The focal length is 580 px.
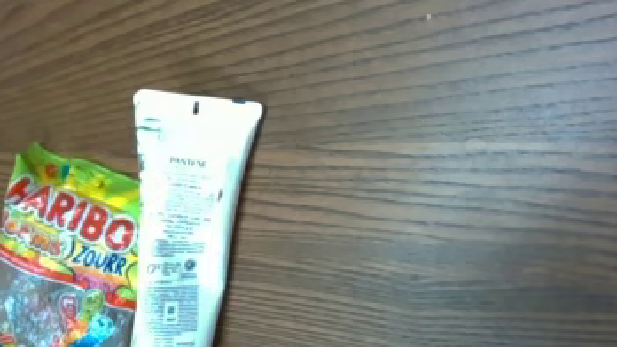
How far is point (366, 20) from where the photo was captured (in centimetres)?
33.5

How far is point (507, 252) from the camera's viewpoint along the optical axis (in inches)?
12.13

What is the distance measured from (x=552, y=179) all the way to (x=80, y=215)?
285 millimetres

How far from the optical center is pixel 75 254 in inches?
14.62

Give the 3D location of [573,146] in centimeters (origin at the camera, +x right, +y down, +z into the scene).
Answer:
(12.7, -1.3, 29.7)

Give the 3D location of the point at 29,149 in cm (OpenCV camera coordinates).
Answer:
(-21.8, -1.9, 42.6)

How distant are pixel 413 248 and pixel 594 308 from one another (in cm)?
9.0

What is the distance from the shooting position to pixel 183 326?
339 mm

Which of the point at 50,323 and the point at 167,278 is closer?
the point at 167,278

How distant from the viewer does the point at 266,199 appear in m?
0.358

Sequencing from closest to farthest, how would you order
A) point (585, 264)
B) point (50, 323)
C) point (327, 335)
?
point (585, 264), point (327, 335), point (50, 323)

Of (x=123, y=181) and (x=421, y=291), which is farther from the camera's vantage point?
(x=123, y=181)

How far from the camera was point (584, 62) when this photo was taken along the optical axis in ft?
0.971

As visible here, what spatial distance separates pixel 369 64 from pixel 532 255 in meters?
0.133

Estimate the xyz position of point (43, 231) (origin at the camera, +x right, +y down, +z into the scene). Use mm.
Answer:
(-184, 40, 378)

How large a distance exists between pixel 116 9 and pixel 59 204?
0.473 feet

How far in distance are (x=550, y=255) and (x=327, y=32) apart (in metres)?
0.170

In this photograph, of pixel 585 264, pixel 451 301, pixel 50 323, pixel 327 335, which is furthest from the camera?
pixel 50 323

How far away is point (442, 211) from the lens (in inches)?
12.60

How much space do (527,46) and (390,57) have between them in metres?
0.068

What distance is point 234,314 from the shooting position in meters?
0.367

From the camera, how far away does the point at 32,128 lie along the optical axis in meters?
0.432

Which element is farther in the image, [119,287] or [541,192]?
[119,287]
